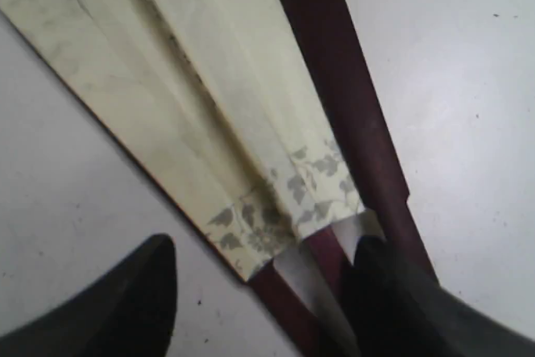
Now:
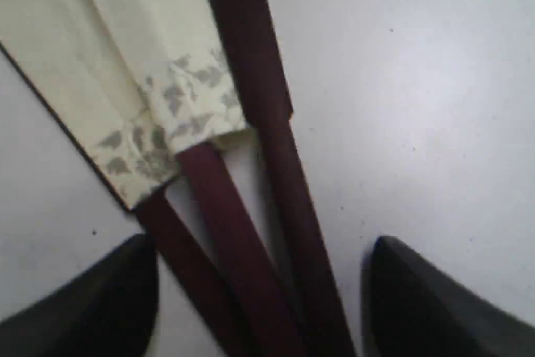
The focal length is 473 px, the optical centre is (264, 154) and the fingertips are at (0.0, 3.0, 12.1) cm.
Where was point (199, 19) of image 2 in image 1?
[311, 112]
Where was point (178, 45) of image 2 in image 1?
[295, 137]
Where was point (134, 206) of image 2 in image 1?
[249, 279]
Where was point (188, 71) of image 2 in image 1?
[307, 161]
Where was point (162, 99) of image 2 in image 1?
[287, 189]
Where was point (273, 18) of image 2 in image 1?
[380, 102]
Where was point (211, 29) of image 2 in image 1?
[323, 121]
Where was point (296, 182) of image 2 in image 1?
[419, 259]
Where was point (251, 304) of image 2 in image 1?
out of view
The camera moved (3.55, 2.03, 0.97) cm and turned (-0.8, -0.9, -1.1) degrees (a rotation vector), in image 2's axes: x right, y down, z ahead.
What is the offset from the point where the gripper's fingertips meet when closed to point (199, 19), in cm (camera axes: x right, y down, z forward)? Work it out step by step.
In image 1: (311, 112)
Lens distortion: small
With the camera's turn undone = (311, 112) rotated by (0.8, 0.9, 1.1) degrees = (319, 106)
Shift in x = 319 - 199 = 120 px
Pixels from centre = 319 - 264 = 55 px
Depth = (focal length * move right - pixels from centre * move ahead) / shift = (473 * 3.55 - 55 * 0.97) / 120 = (1679.15 - 53.35) / 120 = 1625.8 / 120 = 13.5 cm
Right of the camera = (x - centre x) * depth / focal length = (199 - 264) * 13.5 / 473 = -1.9 cm
Down from the camera = (y - centre y) * depth / focal length = (19 - 154) * 13.5 / 473 = -3.9 cm
From the fingertips = (right, down, depth) - fingertips = (-1.9, -3.9, 13.5) - (0.0, 3.0, 12.1) = (-1.9, -6.9, 1.4) cm
Between the fingers? no
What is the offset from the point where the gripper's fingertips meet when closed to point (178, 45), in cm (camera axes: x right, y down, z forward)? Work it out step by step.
In image 1: (295, 137)
Lens distortion: small
With the camera's turn undone = (295, 137) rotated by (0.8, 0.9, 1.1) degrees = (303, 131)
Shift in x = 303 - 178 = 125 px
Pixels from centre = 303 - 264 = 39 px
Depth = (focal length * move right - pixels from centre * move ahead) / shift = (473 * 3.55 - 39 * 0.97) / 125 = (1679.15 - 37.83) / 125 = 1641.32 / 125 = 13.1 cm
Right of the camera = (x - centre x) * depth / focal length = (178 - 264) * 13.1 / 473 = -2.4 cm
Down from the camera = (y - centre y) * depth / focal length = (45 - 154) * 13.1 / 473 = -3.0 cm
From the fingertips = (right, down, depth) - fingertips = (-2.4, -3.0, 13.1) - (0.0, 3.0, 12.1) = (-2.4, -6.0, 1.0) cm
Between the fingers? no
